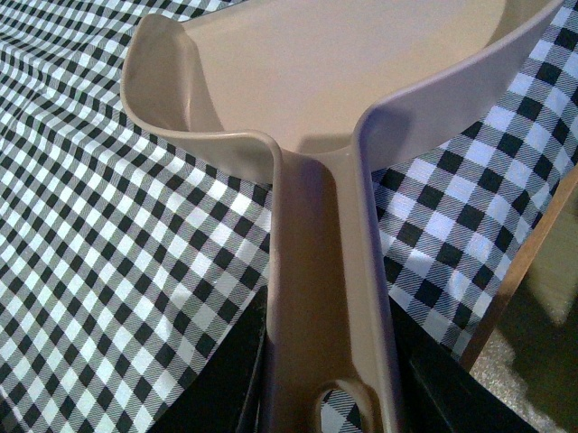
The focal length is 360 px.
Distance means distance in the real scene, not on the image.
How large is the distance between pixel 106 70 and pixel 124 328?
21.7cm

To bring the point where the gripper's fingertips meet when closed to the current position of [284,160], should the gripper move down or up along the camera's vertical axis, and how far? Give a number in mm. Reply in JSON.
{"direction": "up", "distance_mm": 40}

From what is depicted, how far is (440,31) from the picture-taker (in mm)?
174

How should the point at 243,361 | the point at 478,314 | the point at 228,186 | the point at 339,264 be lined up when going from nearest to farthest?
the point at 243,361 < the point at 339,264 < the point at 478,314 < the point at 228,186

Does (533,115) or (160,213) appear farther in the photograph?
(160,213)

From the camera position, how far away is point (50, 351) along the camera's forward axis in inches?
8.97

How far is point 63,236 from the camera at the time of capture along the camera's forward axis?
0.258 metres

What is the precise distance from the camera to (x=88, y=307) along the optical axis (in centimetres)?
22.8

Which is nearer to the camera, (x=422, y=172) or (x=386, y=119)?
(x=386, y=119)

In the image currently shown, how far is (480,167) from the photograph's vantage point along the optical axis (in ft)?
0.572

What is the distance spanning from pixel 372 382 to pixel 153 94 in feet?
0.589

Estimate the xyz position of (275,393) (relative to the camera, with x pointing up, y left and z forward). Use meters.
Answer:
(-0.036, 0.003, 0.076)

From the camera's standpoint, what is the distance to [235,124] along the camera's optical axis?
0.202 meters

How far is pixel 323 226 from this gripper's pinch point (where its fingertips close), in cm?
2.1

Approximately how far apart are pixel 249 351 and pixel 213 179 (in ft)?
0.529

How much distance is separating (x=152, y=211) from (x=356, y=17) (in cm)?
16.8

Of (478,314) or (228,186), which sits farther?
(228,186)

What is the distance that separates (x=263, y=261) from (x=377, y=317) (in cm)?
11.9

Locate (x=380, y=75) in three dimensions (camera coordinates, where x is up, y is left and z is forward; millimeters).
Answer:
(73, -46, 179)

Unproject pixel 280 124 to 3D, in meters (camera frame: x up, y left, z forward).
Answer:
(0.052, 0.004, 0.192)

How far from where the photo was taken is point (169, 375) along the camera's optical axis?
190 millimetres

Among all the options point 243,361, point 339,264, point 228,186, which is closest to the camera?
point 243,361

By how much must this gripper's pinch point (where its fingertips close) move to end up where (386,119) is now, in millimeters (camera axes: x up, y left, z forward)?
(54, -22, 12)

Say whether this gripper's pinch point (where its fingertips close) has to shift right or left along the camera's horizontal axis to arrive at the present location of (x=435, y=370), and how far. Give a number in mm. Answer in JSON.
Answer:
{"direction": "right", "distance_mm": 20}

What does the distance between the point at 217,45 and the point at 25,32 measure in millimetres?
293

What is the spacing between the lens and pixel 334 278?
0.100 m

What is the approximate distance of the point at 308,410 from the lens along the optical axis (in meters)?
0.084
